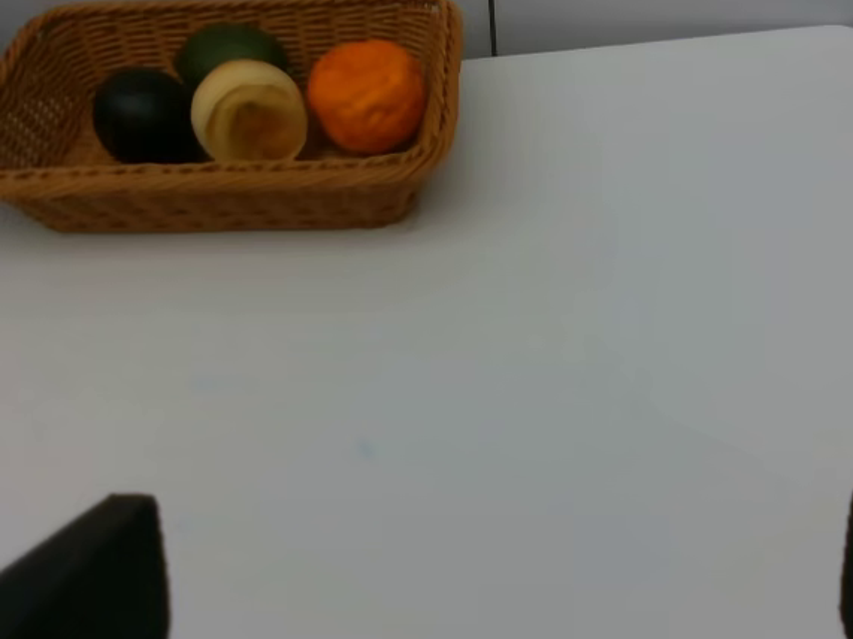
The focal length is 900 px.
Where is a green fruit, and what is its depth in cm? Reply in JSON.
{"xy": [232, 47], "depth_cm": 59.0}
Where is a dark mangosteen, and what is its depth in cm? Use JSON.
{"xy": [142, 112], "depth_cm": 54.9}
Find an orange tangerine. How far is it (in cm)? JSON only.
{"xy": [366, 96], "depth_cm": 55.3}
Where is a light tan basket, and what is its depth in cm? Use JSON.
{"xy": [226, 200], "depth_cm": 51.9}
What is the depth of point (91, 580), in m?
0.099
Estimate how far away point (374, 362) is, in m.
0.482
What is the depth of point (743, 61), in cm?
64.9
